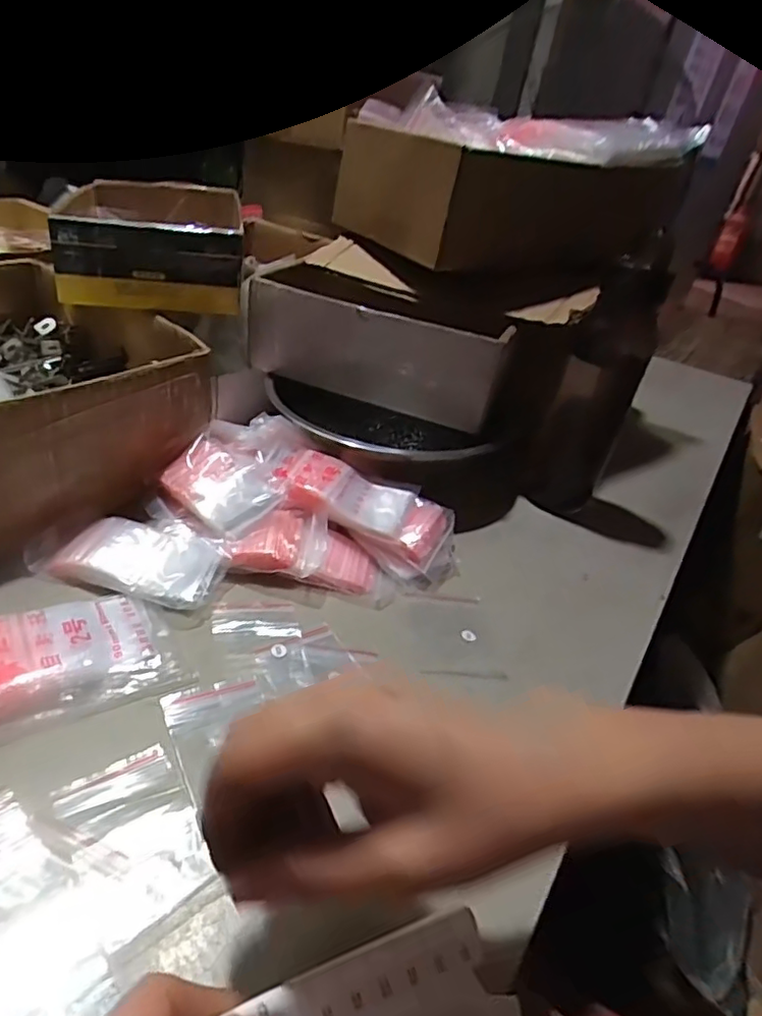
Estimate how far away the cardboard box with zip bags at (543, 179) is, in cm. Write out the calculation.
Opposite edges: (339, 164), (678, 211)
Real size ≈ 38.0 cm
Size in pixels = √((678 − 339)² + (211 − 164)²) = 342 px
Focal length ≈ 610 px
Distance from the camera = focal length × real size / size in pixels = 610 × 38.0 / 342 = 67.8 cm
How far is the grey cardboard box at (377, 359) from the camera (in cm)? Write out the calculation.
Opposite edges: (242, 304), (501, 381)
Real size ≈ 27.0 cm
Size in pixels = √((501 − 242)² + (381 − 304)²) = 270 px
Distance from the camera = focal length × real size / size in pixels = 610 × 27.0 / 270 = 61.0 cm
